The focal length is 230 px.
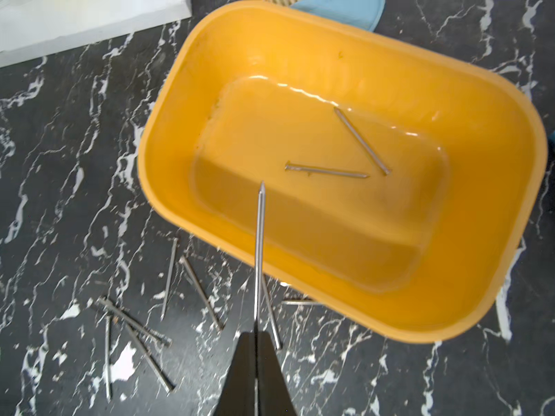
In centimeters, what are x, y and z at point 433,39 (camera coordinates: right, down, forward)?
(14.5, -14.9, 23.7)

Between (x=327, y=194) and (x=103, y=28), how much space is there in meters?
0.298

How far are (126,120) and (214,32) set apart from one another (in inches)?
5.43

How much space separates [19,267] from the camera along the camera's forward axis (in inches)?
8.94

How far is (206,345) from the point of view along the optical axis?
0.209 meters

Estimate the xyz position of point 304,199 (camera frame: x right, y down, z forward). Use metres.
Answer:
(0.023, -0.007, 0.218)

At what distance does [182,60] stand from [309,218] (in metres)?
0.158

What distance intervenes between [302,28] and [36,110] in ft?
1.034

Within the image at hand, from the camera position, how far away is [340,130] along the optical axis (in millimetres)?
224

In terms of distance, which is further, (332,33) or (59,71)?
(59,71)

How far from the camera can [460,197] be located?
0.195 metres

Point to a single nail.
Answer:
(259, 252)

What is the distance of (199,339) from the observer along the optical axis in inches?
8.28

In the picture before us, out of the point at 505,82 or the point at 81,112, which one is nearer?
the point at 505,82

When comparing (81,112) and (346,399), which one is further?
(81,112)

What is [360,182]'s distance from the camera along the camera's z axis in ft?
0.712

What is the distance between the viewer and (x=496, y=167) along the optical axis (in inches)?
6.68

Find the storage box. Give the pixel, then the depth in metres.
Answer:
(328, 61), 0.193 metres

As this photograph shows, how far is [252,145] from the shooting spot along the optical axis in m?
0.227
